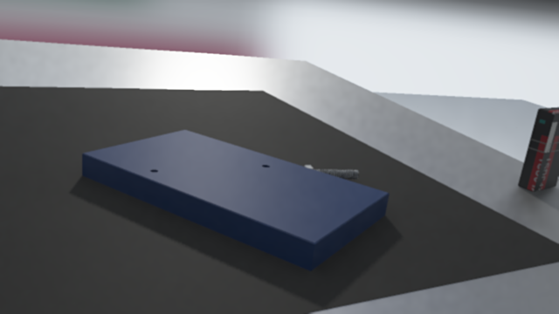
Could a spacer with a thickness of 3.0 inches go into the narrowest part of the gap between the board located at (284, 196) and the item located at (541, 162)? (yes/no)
yes
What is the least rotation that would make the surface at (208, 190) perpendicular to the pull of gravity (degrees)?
about 0°
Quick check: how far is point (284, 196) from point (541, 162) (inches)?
about 7.6 inches
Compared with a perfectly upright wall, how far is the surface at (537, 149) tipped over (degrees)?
about 0°
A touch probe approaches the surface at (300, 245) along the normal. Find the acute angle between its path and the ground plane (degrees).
about 0°
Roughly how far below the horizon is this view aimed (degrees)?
about 18°
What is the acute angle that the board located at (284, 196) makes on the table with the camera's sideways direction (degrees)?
about 33°
